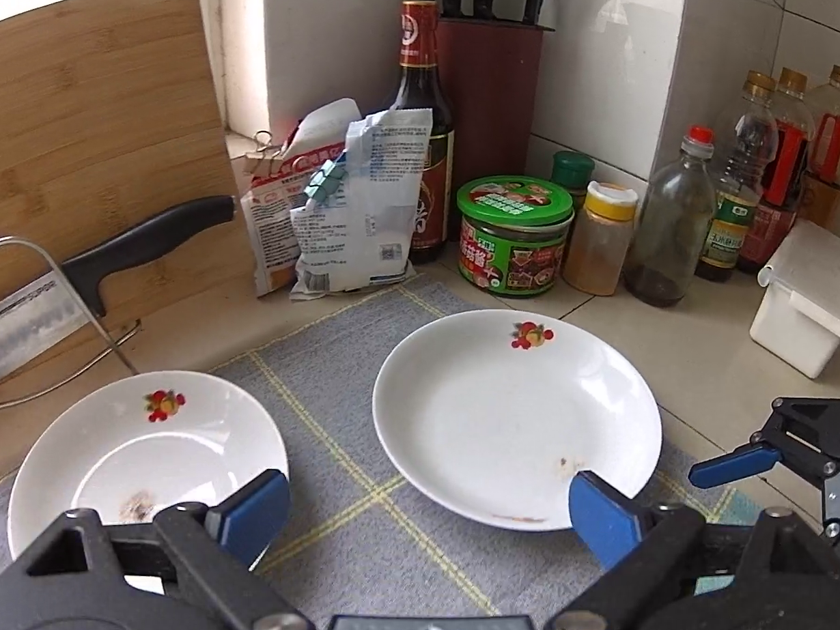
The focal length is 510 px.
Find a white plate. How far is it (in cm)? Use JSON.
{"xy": [494, 405], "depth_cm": 34.4}
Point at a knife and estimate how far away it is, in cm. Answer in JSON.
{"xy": [39, 315], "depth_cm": 26.0}
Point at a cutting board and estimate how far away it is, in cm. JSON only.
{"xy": [65, 121], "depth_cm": 24.9}
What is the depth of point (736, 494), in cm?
28.8
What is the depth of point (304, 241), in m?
0.392
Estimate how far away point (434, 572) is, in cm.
25.1
